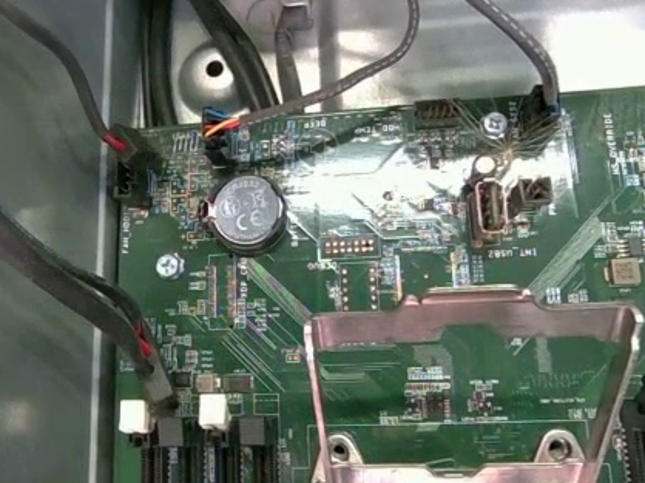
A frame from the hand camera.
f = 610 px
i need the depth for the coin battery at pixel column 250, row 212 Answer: Close to 17.2 centimeters.
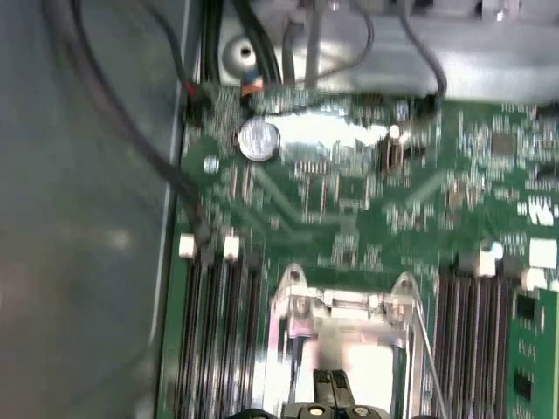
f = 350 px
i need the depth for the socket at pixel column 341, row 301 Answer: Close to 16.3 centimeters.
